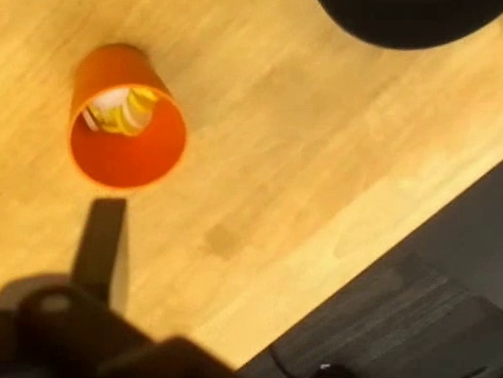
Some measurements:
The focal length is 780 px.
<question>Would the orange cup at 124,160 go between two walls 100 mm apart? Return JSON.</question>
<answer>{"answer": true}</answer>
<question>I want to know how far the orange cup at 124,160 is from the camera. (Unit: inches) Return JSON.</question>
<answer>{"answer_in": 20.5}</answer>
